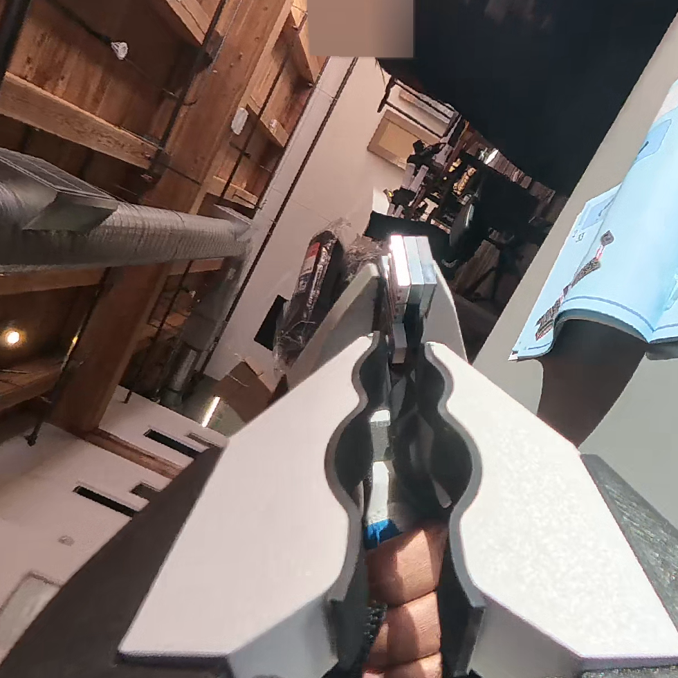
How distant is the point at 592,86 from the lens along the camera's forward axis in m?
1.17

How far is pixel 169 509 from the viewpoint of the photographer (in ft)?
0.28

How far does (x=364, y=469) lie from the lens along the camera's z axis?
10.8cm

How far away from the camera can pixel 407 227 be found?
11.161 ft

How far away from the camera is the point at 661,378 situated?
21.4 centimetres

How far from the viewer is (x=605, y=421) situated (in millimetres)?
237

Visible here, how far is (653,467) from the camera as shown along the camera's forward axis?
190 mm

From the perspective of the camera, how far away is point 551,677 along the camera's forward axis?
5.9 centimetres
